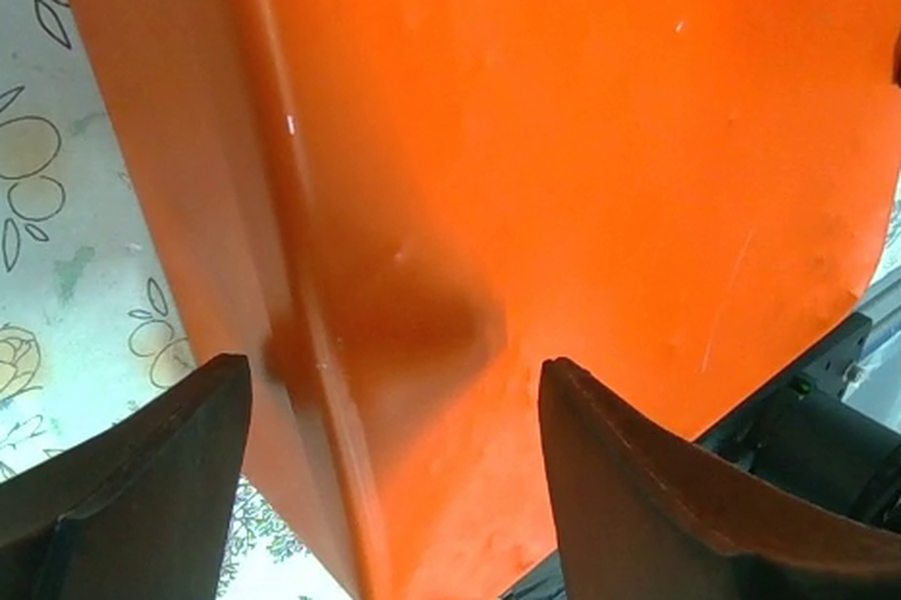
The camera sees the orange box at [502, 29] at a depth of 4.8 inches.
Compared with the jaws, the orange box is off to the right.
